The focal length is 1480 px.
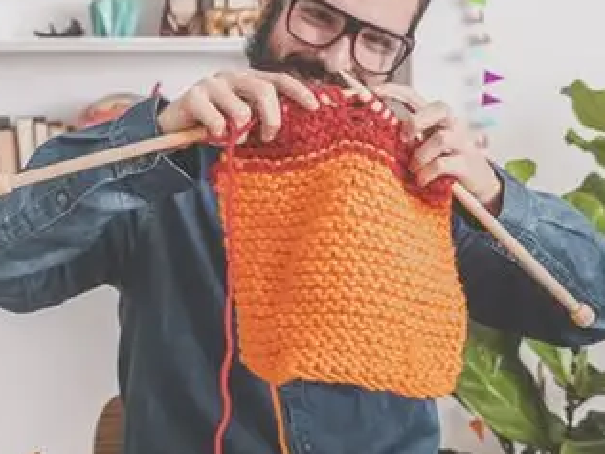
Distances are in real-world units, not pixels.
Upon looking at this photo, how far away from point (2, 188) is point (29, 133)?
2.05 m

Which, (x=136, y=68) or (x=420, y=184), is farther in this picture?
(x=136, y=68)

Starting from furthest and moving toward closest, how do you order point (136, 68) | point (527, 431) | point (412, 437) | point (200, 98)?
1. point (136, 68)
2. point (527, 431)
3. point (412, 437)
4. point (200, 98)

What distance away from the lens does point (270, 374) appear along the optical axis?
1423 mm

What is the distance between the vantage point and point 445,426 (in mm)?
3247

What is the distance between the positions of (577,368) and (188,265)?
4.40 feet

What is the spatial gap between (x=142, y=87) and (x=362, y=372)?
211 cm

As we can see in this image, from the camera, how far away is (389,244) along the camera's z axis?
54.2 inches

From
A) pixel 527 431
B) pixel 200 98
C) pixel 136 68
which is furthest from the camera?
pixel 136 68

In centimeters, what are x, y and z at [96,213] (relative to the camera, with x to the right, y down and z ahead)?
(-21, -1, 155)

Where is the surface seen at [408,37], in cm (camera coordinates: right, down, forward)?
(13, -23, 178)

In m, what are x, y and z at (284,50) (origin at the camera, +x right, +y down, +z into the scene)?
(-0.02, -0.21, 1.76)

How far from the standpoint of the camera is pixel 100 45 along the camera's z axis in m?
3.20

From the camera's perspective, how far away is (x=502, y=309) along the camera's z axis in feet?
6.06

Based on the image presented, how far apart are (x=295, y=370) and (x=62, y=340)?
2082 millimetres

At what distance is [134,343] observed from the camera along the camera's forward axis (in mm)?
1872

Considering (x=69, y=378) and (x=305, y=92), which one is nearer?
(x=305, y=92)

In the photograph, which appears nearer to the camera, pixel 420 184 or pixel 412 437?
pixel 420 184

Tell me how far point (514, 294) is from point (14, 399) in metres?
1.85

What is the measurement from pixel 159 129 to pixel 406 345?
312 millimetres

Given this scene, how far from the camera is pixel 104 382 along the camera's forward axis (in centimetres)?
339

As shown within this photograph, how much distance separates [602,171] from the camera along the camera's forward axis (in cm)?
324

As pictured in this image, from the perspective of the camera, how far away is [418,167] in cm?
142
